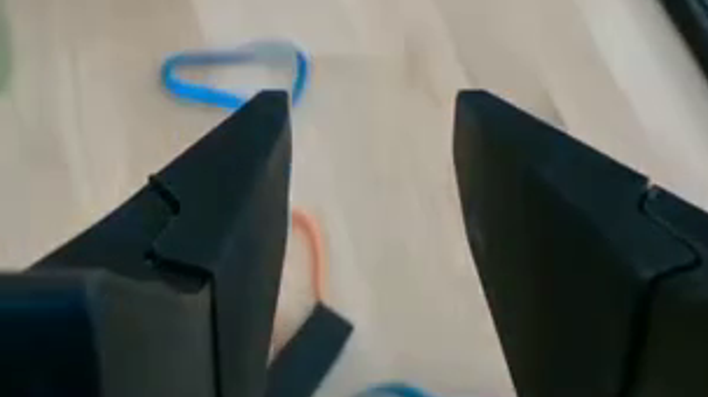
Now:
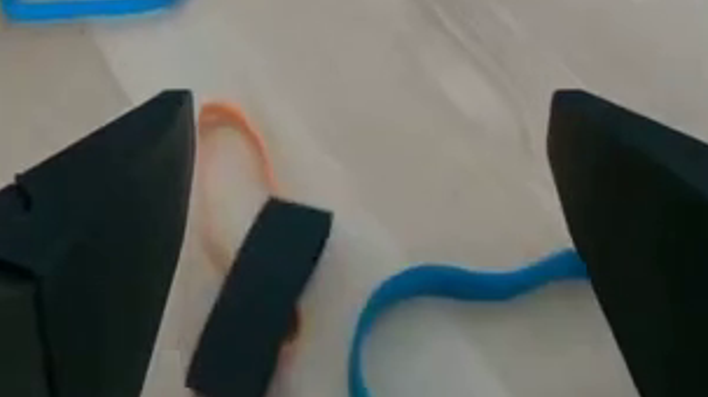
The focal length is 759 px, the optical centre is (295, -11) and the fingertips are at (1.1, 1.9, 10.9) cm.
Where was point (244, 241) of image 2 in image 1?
[294, 334]
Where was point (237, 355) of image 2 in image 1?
out of view
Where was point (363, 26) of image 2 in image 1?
[412, 176]
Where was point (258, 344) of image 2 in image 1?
out of view
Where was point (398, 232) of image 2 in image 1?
[392, 351]
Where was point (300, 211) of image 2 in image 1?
[333, 319]
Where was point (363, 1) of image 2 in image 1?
[417, 154]
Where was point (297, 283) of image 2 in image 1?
[323, 380]
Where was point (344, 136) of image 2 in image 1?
[376, 266]
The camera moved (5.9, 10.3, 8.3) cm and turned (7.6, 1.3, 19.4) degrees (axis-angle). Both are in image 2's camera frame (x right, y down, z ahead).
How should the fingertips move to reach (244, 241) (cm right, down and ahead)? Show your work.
Same point in image 1: (294, 334)
Lens distortion: small
Corrected for the turn = (294, 334) rotated by (-7.6, -1.3, -19.4) degrees = (417, 443)
Disparity in y = 443 − 241 = 202 px
Pixels from centre = 443 − (-11) = 454 px
Depth = (focal length × move down − pixels from centre × move ahead) ÷ disparity = (759 × 10.3 − 454 × 8.3) ÷ 202 = (7817.7 − 3768.2) ÷ 202 = 4049.5 ÷ 202 = 20.0 cm
Right of the camera = (x − centre x) × depth ÷ focal length = (244 − 295) × 20.0 ÷ 759 = -1.3 cm
Down from the camera = (y − centre y) × depth ÷ focal length = (241 − (-11)) × 20.0 ÷ 759 = 6.6 cm
From the fingertips = (right, down, depth) − fingertips = (-1.3, 6.6, 20.0) − (1.1, 1.9, 10.9) = (-2.4, 4.7, 9.1) cm
Between the fingers? no
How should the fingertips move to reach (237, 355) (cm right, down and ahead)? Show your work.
Same point in image 1: out of view, so can't triangulate
Depth ≈ 18.0 cm
Right of the camera = (x − centre x) × depth ÷ focal length = (237 − 295) × 18.0 ÷ 759 = -1.4 cm
Down from the camera = (y − centre y) × depth ÷ focal length = (355 − (-11)) × 18.0 ÷ 759 = 8.7 cm
From the fingertips = (right, down, depth) − fingertips = (-1.4, 8.7, 18.0) − (1.1, 1.9, 10.9) = (-2.5, 6.8, 7.1) cm
Between the fingers? no
